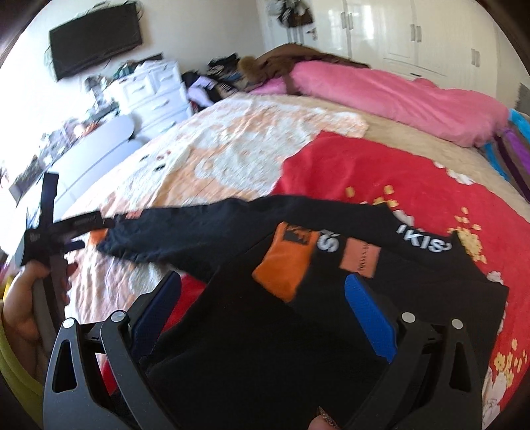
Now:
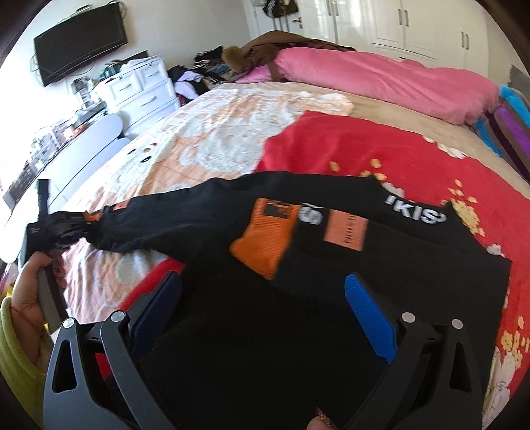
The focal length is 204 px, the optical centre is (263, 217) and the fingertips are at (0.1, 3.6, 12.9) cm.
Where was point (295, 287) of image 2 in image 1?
[312, 311]
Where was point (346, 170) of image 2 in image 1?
[361, 197]
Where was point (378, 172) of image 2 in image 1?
[391, 198]
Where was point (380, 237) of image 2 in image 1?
[390, 266]
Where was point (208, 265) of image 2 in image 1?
[229, 286]
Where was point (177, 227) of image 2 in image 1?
[194, 244]
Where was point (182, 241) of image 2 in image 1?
[200, 259]
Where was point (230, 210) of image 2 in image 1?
[249, 232]
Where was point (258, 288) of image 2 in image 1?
[277, 310]
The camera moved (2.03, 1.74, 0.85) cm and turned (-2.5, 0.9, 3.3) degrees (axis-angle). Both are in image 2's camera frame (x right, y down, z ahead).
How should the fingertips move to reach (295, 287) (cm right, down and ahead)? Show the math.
Match in image 1: (312, 311)
Lens distortion: too large to triangulate
Depth by eye ~ 17.0 cm
Right of the camera ~ 2.9 cm
Down from the camera ~ 6.2 cm
Offset = (right, down, depth) - fingertips = (2.9, 6.2, 17.0) - (0.1, 3.6, 12.9) = (2.8, 2.6, 4.1) cm
If I closed now, would that point be between the fingertips? no
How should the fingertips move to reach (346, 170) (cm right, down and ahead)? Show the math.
Match in image 1: (361, 197)
Lens distortion: too large to triangulate
Depth by eye ~ 28.9 cm
Right of the camera ~ 12.8 cm
Down from the camera ~ -7.2 cm
Offset = (right, down, depth) - fingertips = (12.8, -7.2, 28.9) - (0.1, 3.6, 12.9) = (12.7, -10.8, 16.0) cm
If I closed now, would that point be between the fingertips? no
